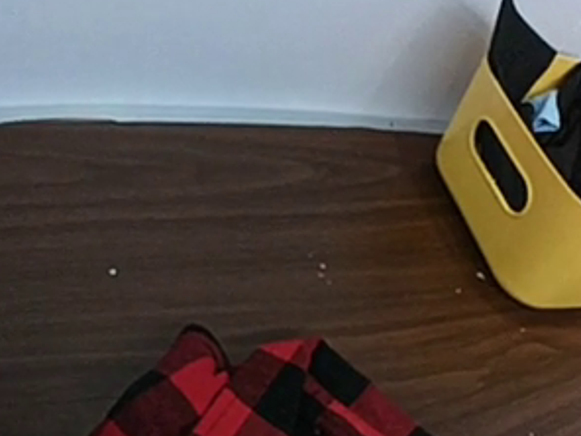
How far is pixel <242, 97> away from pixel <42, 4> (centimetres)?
The segment joining pixel <242, 97> and pixel <42, 4> has a length of 18.4 cm.

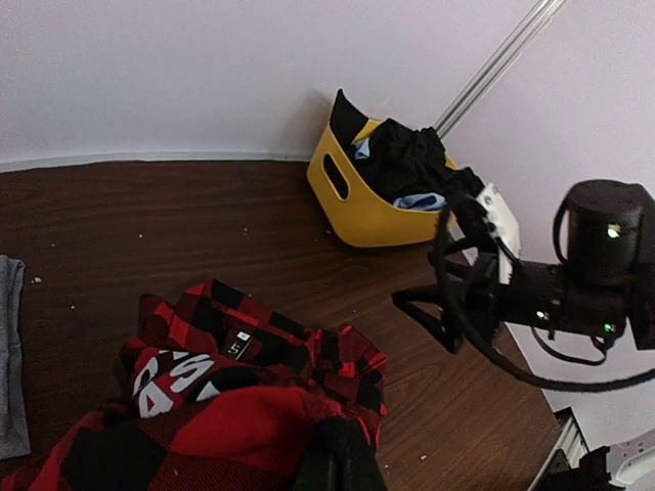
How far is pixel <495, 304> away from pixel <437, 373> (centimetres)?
The segment joining pixel <495, 304> and pixel <437, 373> has a length of 25.8 cm.

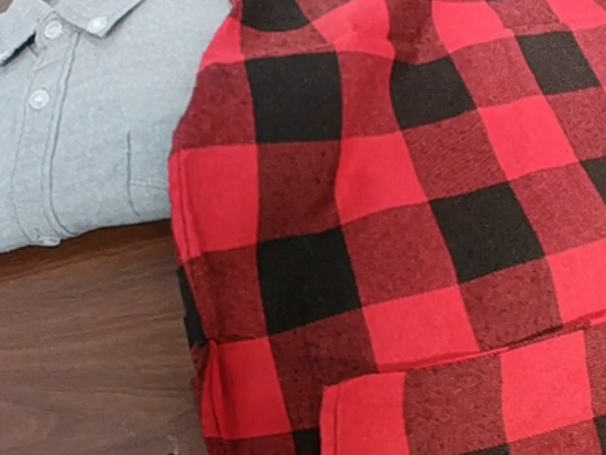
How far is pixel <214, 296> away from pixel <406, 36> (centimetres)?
The segment joining pixel <214, 296> and pixel <406, 36> has a length of 16.1 cm.

